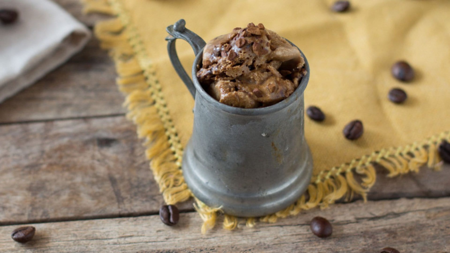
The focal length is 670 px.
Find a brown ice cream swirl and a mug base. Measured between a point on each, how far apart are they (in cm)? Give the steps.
Brown ice cream swirl: pixel (251, 68), depth ≈ 32.6 cm
Mug base: pixel (248, 199), depth ≈ 36.4 cm
Difference across the image ≈ 6.8 cm
Depth difference = 36.4 - 32.6 = 3.8 cm
Straight-line distance = √(difference across the image² + depth difference²) = √(6.8² + 3.8²) = 7.8 cm
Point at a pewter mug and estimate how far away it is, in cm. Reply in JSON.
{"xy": [243, 145], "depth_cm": 33.8}
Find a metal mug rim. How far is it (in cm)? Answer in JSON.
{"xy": [251, 110], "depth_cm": 31.5}
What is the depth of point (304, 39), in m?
0.477
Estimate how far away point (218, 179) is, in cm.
36.3
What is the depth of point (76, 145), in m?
0.418
